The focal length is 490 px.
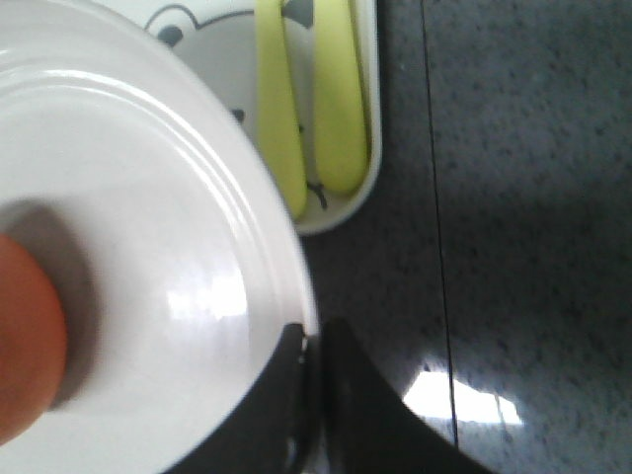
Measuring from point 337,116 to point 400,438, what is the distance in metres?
0.152

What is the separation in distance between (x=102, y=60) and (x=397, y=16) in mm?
124

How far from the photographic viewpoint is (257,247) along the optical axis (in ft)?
0.430

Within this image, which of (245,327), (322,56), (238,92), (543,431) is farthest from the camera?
(238,92)

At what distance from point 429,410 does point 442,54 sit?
140 mm

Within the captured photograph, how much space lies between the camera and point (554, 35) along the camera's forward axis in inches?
7.14

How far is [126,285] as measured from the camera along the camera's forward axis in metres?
0.147

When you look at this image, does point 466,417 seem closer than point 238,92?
Yes

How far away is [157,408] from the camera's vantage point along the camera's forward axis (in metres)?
0.145

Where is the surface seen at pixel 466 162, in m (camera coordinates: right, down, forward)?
(0.060, -0.025, 0.190)

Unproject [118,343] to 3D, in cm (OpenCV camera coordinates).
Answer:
(-5.9, 3.6, 14.8)

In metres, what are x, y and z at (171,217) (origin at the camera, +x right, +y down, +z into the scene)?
(-0.041, -0.002, 0.140)

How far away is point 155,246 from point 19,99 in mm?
59

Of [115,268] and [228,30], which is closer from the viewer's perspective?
[115,268]

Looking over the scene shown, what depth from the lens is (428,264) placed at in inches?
7.62

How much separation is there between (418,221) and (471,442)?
85 millimetres

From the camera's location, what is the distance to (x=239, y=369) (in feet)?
0.454

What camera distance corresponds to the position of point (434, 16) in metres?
0.198

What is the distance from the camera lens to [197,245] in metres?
0.138

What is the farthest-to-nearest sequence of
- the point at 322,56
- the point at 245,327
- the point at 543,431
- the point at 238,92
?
the point at 238,92 > the point at 322,56 > the point at 543,431 > the point at 245,327

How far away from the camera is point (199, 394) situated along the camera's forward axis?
5.59 inches

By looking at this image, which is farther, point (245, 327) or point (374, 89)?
point (374, 89)

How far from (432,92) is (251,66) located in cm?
8.4
